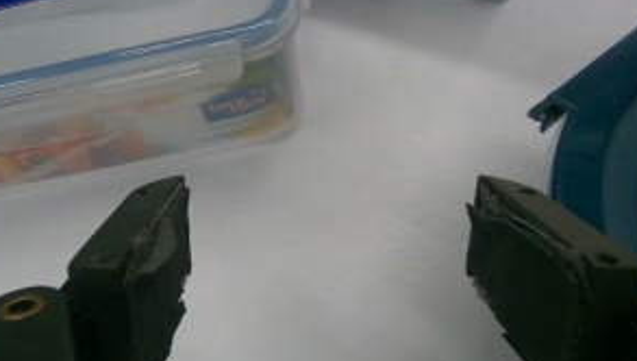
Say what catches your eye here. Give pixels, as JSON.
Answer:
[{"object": "clear food container", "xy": [59, 42]}]

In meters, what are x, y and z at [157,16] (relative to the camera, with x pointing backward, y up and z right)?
(-0.157, 0.056, -0.055)

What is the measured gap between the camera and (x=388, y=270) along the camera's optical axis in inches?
7.02

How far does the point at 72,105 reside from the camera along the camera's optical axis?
0.154 metres

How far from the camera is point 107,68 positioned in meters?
0.150

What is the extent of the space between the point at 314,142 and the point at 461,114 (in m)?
0.065

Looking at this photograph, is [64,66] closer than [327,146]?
Yes

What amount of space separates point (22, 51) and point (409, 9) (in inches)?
6.87

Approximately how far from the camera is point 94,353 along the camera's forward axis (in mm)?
67

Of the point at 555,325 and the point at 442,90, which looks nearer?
the point at 555,325

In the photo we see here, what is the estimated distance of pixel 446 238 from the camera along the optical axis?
18.2 centimetres

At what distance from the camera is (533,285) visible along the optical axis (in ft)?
0.264

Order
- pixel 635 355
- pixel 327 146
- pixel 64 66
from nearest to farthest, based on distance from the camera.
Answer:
pixel 635 355
pixel 64 66
pixel 327 146

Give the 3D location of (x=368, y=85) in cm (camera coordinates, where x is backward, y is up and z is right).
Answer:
(-22.0, 4.4, 2.3)

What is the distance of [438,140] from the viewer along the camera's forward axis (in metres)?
0.203

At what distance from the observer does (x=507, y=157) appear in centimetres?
19.6

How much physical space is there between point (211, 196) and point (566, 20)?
18.3cm

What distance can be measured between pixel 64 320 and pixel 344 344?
122 millimetres
